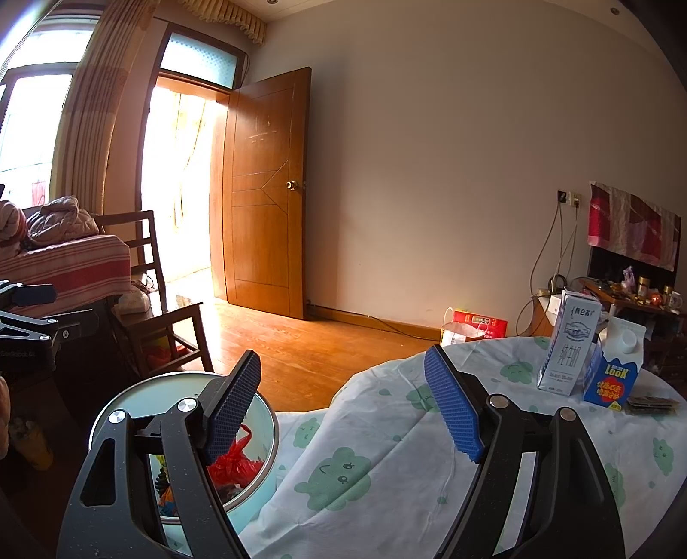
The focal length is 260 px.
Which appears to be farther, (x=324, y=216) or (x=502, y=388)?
(x=324, y=216)

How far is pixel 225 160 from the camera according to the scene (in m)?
1.909

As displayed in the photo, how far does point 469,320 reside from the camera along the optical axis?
54.05 inches

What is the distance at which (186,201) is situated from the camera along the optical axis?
3.063 m

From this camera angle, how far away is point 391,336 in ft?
5.615

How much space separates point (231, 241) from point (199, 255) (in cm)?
159.5

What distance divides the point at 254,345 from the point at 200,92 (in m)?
2.116

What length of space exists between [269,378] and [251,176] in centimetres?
145.4

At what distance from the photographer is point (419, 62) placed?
1.280 metres

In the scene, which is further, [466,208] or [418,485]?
[466,208]

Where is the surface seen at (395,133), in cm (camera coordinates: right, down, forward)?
(36.1, -95.9, 149.4)

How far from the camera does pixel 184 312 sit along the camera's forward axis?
0.953 metres

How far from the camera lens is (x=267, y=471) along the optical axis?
17.6 cm

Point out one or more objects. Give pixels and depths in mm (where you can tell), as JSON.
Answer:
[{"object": "tall white milk carton", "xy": [569, 342]}, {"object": "blue gable-top carton", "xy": [614, 366]}, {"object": "table", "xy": [430, 452], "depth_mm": 189}, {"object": "small flat packet", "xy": [651, 404]}]

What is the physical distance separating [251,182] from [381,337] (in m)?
1.478

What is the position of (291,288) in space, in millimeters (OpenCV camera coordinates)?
(-354, 43, 1926)

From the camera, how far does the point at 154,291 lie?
1143 millimetres

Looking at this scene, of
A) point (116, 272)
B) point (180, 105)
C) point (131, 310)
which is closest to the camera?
point (116, 272)
